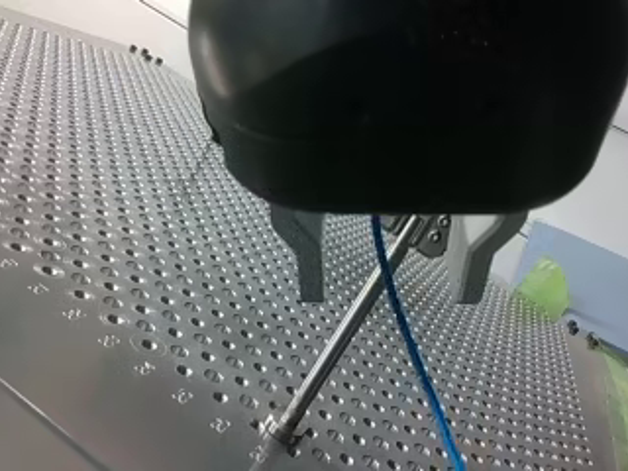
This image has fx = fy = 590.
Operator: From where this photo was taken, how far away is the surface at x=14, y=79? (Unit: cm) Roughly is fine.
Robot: Its depth is about 51 centimetres.
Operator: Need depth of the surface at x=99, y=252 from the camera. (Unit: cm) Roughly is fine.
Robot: 32 centimetres or so.
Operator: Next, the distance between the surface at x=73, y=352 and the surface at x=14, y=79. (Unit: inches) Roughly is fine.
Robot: It's about 14 inches.
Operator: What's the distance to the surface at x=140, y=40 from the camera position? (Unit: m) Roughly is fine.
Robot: The depth is 1.46 metres.
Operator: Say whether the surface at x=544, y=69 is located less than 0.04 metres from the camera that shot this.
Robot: Nope.
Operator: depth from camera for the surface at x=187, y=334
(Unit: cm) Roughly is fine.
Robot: Its depth is about 29 centimetres.
